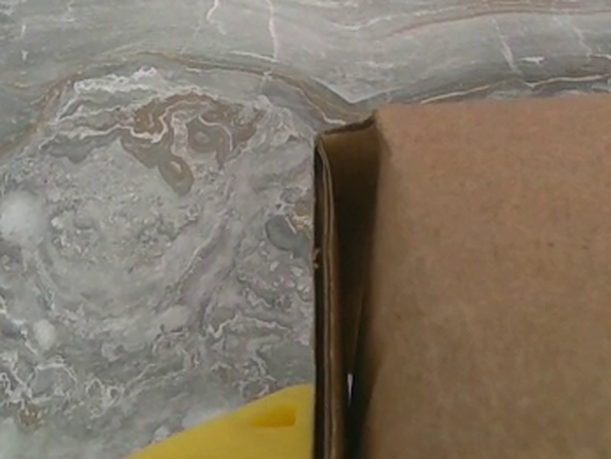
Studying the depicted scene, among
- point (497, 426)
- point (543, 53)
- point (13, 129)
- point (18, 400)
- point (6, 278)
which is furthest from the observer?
point (543, 53)

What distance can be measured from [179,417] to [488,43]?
20.8cm

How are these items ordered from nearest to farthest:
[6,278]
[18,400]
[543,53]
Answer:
[18,400] → [6,278] → [543,53]

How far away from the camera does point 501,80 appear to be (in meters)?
0.29

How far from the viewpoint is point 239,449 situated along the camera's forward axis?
0.07 m

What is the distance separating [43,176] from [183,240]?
2.38 inches

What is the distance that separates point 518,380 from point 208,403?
0.17m

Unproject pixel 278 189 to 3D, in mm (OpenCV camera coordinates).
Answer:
(-10, -15, 260)

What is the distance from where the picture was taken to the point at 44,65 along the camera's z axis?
0.951 feet

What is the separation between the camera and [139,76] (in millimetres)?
288

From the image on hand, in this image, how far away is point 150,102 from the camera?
280mm

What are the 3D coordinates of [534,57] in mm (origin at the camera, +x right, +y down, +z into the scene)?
(105, -78, 304)

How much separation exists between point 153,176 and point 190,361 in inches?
2.94

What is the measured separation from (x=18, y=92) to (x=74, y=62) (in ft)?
0.09

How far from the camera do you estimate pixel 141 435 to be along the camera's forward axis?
0.694 feet

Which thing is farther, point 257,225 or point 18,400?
point 257,225

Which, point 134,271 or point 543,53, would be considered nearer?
point 134,271

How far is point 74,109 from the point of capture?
277 mm

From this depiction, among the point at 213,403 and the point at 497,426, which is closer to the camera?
the point at 497,426

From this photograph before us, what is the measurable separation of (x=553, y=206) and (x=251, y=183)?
7.62 inches

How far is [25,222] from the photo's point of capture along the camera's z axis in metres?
0.25

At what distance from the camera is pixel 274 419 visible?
81 mm

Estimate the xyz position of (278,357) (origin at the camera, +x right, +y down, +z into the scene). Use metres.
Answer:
(-0.008, 0.040, 0.225)
